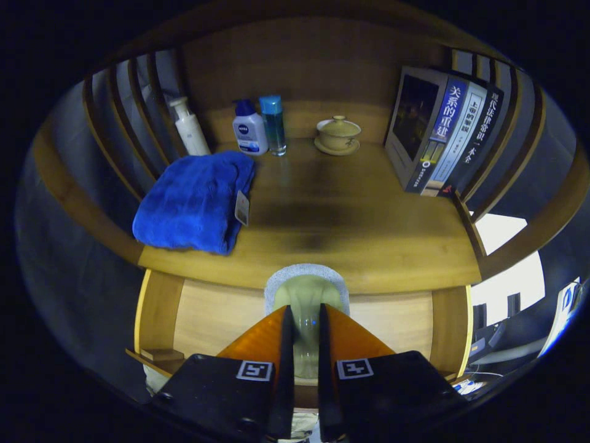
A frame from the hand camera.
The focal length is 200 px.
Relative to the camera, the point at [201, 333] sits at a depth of 29 centimetres.
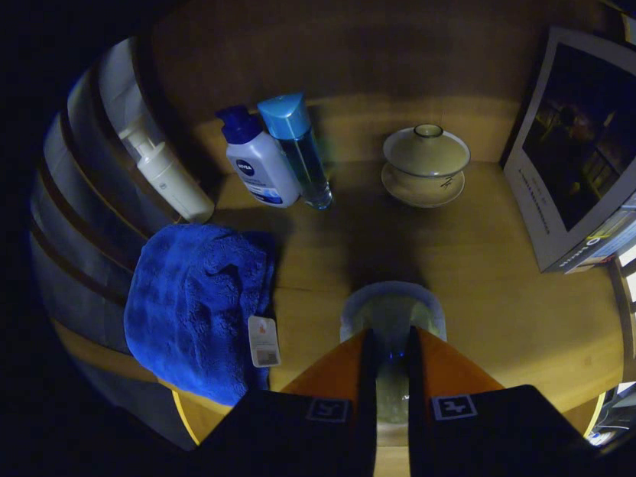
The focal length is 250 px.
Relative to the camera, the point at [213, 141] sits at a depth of 30 centimetres.
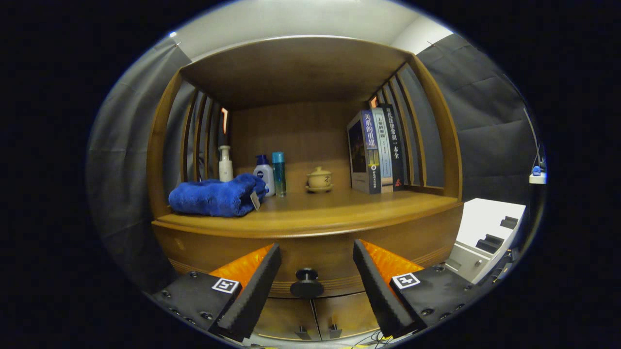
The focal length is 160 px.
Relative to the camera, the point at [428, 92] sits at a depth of 20 centimetres.
